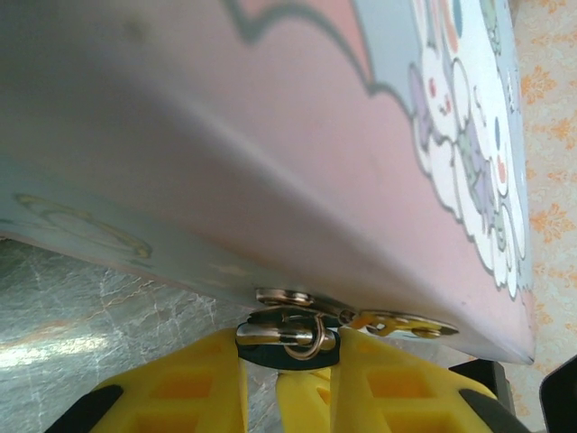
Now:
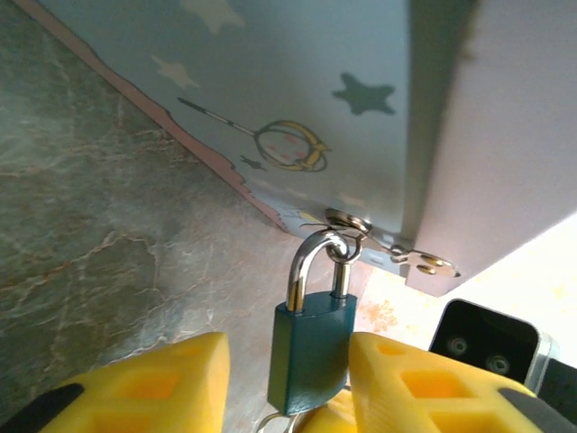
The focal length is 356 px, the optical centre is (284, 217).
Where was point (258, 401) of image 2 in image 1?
hidden
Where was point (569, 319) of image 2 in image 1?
out of view
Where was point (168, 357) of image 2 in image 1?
on the gripper
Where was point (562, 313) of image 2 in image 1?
out of view
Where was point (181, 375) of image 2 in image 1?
on the gripper
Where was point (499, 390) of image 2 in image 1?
on the gripper
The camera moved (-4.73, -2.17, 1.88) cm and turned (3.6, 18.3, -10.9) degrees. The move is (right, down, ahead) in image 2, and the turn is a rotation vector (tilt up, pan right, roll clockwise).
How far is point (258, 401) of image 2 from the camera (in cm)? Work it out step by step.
Same point in image 1: hidden, so can't triangulate
Estimated depth ≈ 22.6 cm
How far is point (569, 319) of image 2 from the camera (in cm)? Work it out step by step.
Same point in image 1: out of view, so can't triangulate
Estimated depth ≈ 53.9 cm
